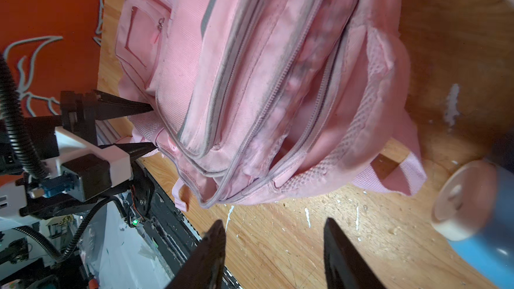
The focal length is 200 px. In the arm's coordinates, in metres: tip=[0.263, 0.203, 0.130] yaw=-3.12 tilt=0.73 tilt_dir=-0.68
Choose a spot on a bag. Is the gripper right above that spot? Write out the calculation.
Bag: pixel (260, 51)
Going straight down, the gripper lands at: (318, 188)
Offset right in the image: about -0.038 m
Offset up in the image: about 0.095 m
Image right, in the arm's axes = (cos(yaw), sin(yaw)) = (cos(-3.12), sin(-3.12)) = (-1.000, -0.022)
Image up, in the arm's axes = (-sin(yaw), cos(yaw)) = (0.022, -1.000)
Move = offset right * image right + offset up * image up = -0.038 * (-1.000, -0.022) + 0.095 * (0.022, -1.000) = (0.040, -0.094) m
New position = tip + move = (0.263, 0.203) + (0.040, -0.094) = (0.303, 0.109) m
Distance to move = sqrt(0.040^2 + (-0.094)^2) = 0.102 m
Lined up (within 0.02 m)? 0.102 >= 0.02, so no
